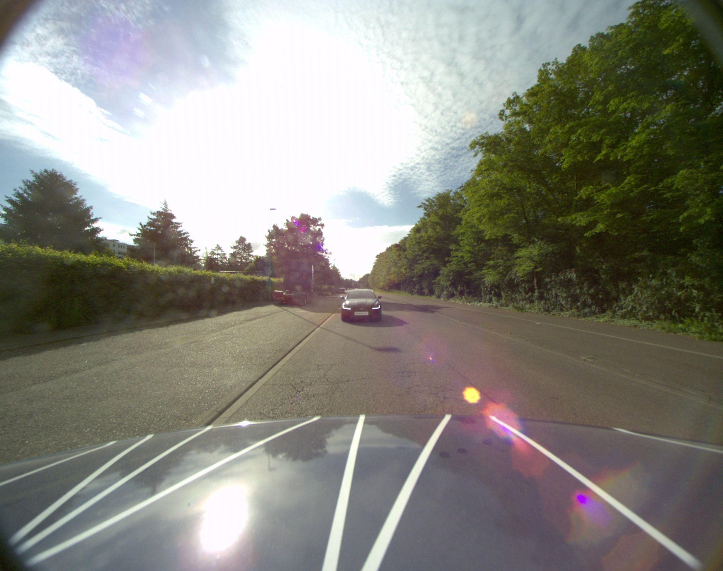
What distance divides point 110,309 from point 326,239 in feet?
134

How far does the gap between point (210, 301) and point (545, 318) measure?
17649mm

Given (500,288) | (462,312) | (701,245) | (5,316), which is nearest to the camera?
(5,316)

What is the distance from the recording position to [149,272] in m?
10.7

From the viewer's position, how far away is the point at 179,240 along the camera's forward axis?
105ft

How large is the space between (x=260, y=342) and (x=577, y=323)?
12192mm

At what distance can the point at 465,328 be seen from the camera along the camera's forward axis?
35.0 ft

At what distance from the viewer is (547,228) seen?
13437mm

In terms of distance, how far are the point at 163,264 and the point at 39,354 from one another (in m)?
31.1

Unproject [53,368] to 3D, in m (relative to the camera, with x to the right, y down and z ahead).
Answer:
(-5.84, 1.51, 4.79)

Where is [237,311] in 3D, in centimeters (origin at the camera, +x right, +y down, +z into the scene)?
(-735, 134, 1487)

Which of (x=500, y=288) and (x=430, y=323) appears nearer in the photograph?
(x=430, y=323)

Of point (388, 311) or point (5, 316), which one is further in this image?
point (388, 311)

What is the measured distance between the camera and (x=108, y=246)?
27517 mm

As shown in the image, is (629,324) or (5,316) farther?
(629,324)

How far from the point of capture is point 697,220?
7.78m

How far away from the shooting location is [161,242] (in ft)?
98.8

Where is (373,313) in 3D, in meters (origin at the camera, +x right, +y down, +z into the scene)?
(0.54, 1.22, 12.52)

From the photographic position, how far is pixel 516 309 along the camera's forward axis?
49.1 feet

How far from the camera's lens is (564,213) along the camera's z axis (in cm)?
1384

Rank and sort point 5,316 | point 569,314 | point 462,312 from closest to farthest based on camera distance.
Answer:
point 5,316, point 569,314, point 462,312

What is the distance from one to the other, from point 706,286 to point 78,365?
16.1 metres

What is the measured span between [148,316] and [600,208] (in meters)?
18.1
